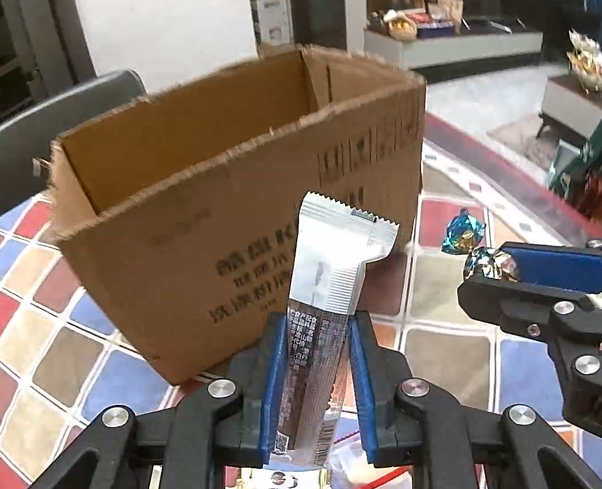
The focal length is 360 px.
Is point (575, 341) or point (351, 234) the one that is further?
point (351, 234)

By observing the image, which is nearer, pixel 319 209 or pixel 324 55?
pixel 319 209

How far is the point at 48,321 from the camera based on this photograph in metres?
0.286

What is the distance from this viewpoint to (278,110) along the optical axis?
0.313 meters

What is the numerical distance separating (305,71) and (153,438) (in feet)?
1.030

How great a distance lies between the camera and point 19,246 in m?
0.367

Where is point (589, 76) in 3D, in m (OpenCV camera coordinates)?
(1.482, -0.856, 1.215)

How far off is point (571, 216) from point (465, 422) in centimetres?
35.8

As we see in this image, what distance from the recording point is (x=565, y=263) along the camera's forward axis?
0.381 feet

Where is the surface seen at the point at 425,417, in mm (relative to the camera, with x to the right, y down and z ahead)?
(29, 41, 72)

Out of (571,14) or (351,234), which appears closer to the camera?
(351,234)

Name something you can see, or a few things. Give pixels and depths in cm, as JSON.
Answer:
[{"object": "silver snack bar", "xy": [322, 300], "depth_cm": 12.1}]

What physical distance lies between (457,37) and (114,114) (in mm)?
2534

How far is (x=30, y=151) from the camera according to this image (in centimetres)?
47.2

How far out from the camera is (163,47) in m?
1.023

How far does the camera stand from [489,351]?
0.231 metres

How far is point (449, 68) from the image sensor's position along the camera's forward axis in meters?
2.163

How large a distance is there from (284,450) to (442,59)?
8.440ft
